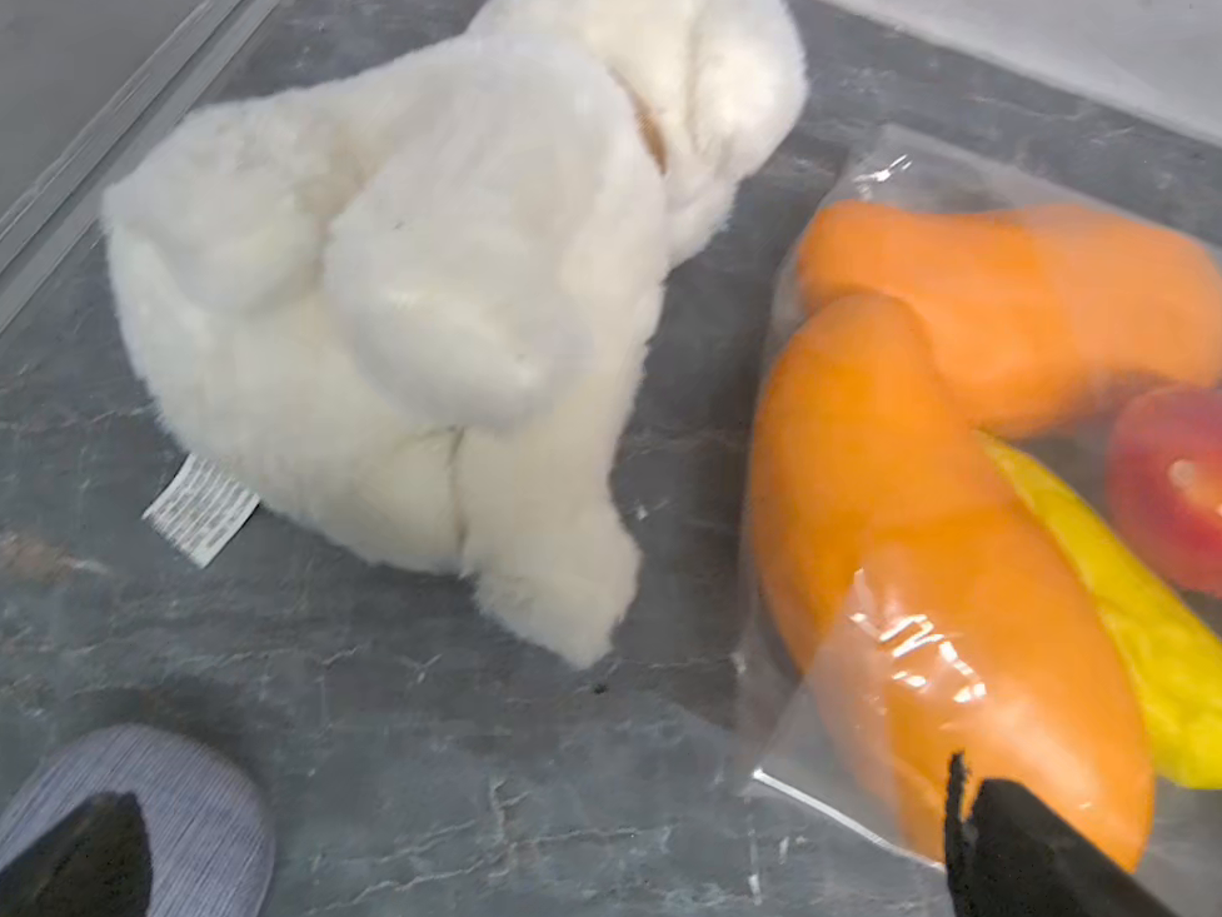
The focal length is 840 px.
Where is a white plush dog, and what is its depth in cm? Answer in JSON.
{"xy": [433, 305], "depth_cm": 15.7}
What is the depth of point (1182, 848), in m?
0.244
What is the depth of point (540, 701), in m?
0.245
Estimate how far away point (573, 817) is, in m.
0.231
